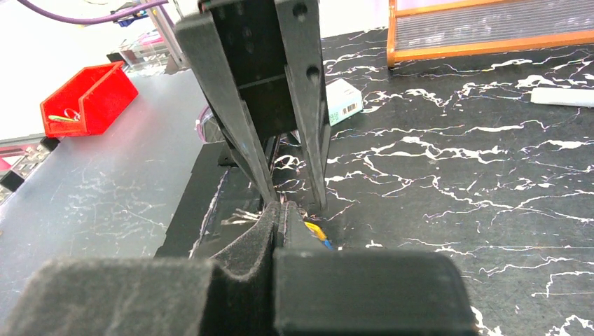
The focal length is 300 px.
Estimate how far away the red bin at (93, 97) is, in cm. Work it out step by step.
Actual size ≈ 19.6 cm
Edges: (50, 136), (125, 74)
Size in the image = sqrt((125 - 50)^2 + (136 - 74)^2) = 97 px
Depth = focal length * actual size / size in the image = 300 * 19.6 / 97 = 60.6 cm
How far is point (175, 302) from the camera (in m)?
0.031
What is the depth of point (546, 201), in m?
0.294
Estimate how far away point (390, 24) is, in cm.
53.1
